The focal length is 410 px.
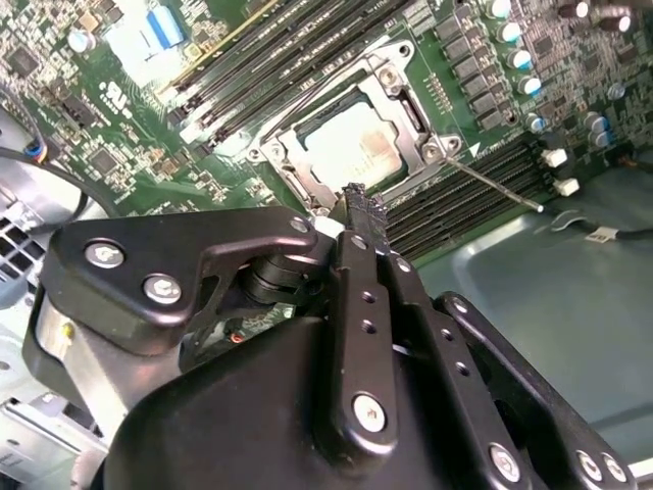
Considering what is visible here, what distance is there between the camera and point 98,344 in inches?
2.70

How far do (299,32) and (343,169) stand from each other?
71 millimetres

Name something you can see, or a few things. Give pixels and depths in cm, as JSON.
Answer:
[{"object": "thin lever", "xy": [495, 184], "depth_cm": 23.0}]

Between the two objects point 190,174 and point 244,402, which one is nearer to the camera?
point 244,402

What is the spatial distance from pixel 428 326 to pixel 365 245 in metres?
0.035

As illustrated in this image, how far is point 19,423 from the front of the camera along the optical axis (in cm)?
21.9

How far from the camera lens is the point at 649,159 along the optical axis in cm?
21.7

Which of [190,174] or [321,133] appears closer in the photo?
[321,133]

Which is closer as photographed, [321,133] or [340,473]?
[340,473]

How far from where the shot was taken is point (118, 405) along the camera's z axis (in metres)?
0.063

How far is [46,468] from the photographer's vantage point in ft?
0.785

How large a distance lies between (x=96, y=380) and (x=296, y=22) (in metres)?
0.177

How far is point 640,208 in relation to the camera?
0.197m

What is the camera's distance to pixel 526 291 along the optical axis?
205 mm

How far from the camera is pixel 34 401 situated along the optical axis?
21.3 centimetres

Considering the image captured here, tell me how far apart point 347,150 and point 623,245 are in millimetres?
142

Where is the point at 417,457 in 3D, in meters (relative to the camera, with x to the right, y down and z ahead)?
(0.016, 0.036, 0.067)

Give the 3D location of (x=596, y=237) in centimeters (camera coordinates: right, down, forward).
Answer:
(13.7, -0.3, 20.2)
